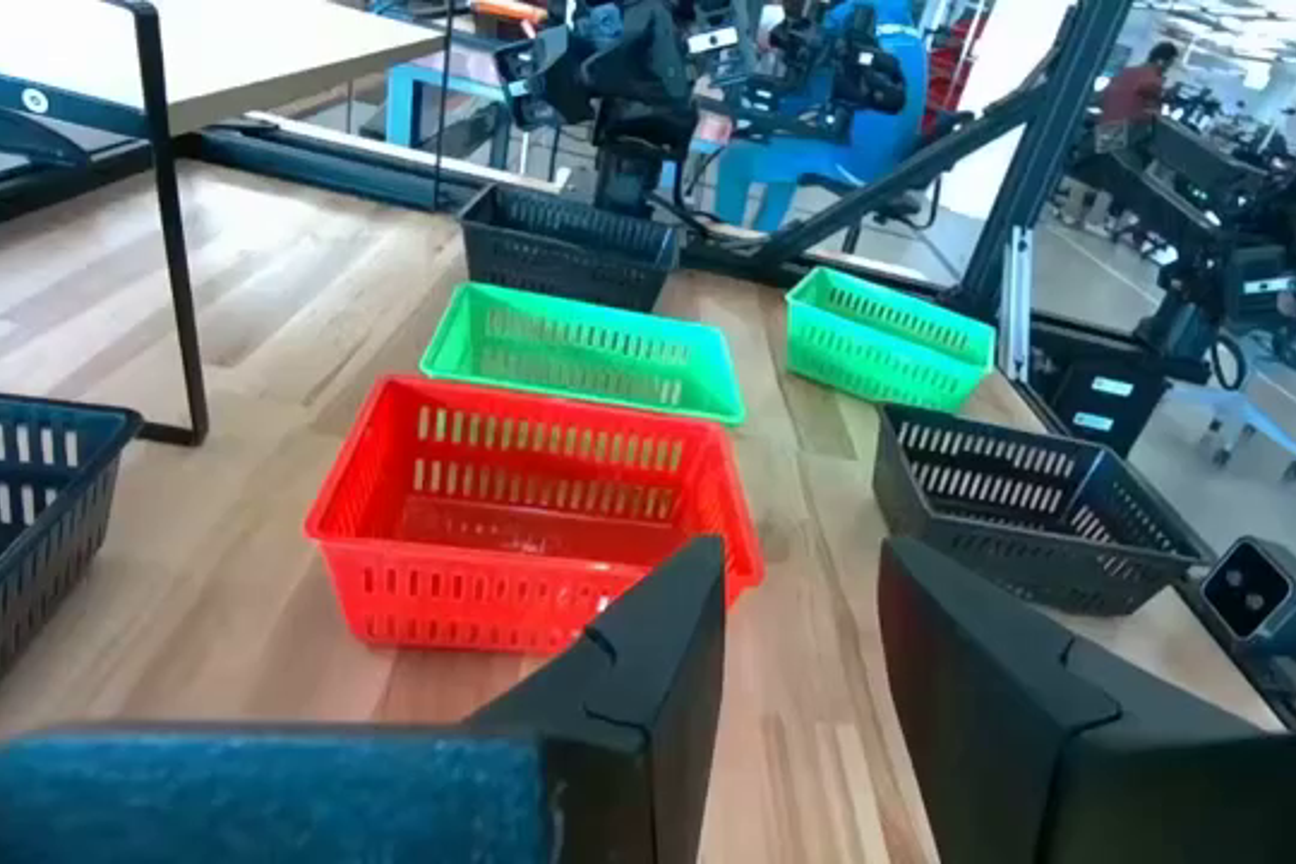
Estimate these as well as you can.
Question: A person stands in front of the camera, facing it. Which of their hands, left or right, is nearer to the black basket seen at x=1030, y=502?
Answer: left

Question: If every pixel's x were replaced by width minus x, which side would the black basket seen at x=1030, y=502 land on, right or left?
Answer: left

